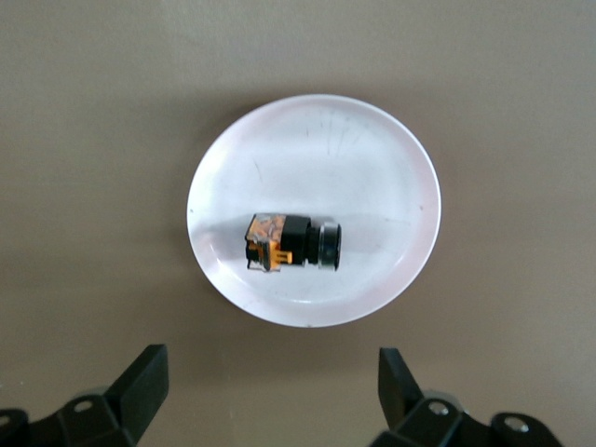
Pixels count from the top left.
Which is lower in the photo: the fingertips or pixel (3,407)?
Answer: Pixel (3,407) is lower in the photo.
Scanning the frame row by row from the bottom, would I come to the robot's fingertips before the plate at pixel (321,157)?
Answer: Yes.
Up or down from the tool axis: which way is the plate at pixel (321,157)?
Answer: It's up in the gripper's frame.
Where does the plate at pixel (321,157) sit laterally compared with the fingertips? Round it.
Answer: Roughly 0.03 m to the right.
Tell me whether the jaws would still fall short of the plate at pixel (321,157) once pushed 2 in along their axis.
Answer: Yes
